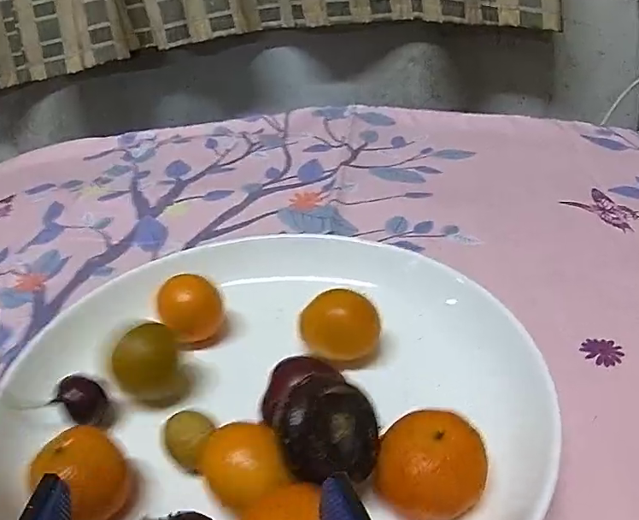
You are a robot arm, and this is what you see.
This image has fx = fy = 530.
what depth is the point at (520, 243) at
(Unit: centimeters) Use a full sentence.
Answer: Looking through the camera, the point at (520, 243) is about 36.5 cm away.
Need depth of the point at (525, 396) from the camera. (Unit: centimeters) Use a full sentence.
Answer: The distance between the lens and the point at (525, 396) is 21.1 cm.
Check which of the point at (301, 13) and the point at (317, 148) is farther from the camera. Use a full sentence.
Answer: Depth comparison of the point at (301, 13) and the point at (317, 148): the farther is the point at (301, 13).
What's the distance between the point at (525, 396) and the point at (419, 193)? (Unit: centimeters) Use a full sentence.
Answer: Taking depth into account, the point at (525, 396) and the point at (419, 193) are 25.3 cm apart.
